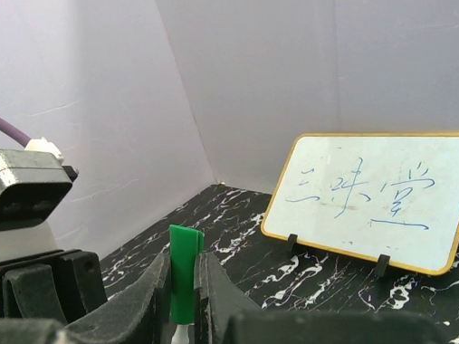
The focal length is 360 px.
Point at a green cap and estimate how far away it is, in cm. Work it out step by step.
Pixel: (186, 241)
Edges: (186, 227), (186, 324)
Size in the image = 324 - 227 = 97 px
True size ≈ 4.1 cm
Distance from the camera = focal length · true size / size in the image = 360 · 4.1 / 97 = 15.2 cm
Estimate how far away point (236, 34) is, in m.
0.694
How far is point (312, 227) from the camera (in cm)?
57.9
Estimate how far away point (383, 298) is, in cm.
47.0
